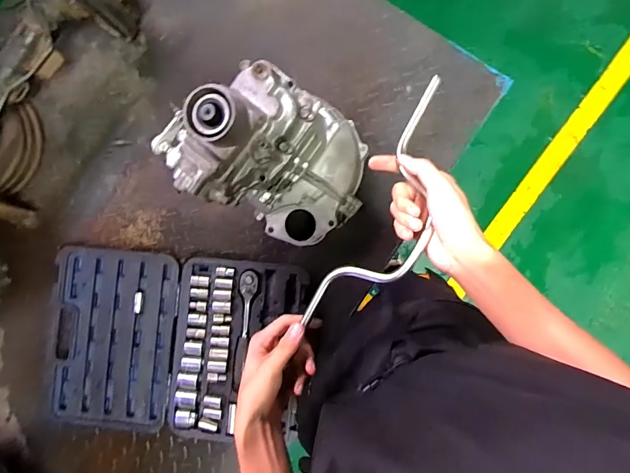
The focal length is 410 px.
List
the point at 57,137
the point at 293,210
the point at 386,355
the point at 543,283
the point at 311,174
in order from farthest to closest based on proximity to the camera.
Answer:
the point at 543,283 > the point at 57,137 > the point at 293,210 > the point at 311,174 > the point at 386,355

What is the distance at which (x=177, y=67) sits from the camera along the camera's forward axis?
36.69 inches

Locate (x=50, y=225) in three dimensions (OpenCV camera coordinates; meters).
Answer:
(-0.575, -0.024, 0.906)

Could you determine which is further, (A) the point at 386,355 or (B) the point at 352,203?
(B) the point at 352,203

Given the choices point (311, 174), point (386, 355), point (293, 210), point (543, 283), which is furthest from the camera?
point (543, 283)

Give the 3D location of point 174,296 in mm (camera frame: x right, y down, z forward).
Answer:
(-295, 126, 868)

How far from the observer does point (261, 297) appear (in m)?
0.861

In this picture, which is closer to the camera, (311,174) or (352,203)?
(311,174)

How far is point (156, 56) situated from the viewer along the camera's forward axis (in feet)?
3.038

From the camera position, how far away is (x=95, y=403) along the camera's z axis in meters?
0.874

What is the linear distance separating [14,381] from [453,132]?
1085 millimetres

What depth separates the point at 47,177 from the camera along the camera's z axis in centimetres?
90.0

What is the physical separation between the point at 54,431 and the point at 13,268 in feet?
1.199

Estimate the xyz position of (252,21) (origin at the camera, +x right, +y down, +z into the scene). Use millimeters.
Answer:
(-140, -484, 916)

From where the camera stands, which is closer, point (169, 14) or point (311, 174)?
point (311, 174)

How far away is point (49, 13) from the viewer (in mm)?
765

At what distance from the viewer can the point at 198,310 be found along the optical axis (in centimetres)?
86.3

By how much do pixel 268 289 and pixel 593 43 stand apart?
1.576 metres

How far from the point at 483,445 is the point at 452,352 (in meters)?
0.207

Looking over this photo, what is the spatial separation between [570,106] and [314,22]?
112.4 cm

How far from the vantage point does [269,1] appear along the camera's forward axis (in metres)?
0.905

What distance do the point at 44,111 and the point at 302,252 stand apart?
634mm

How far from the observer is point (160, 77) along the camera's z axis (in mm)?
931
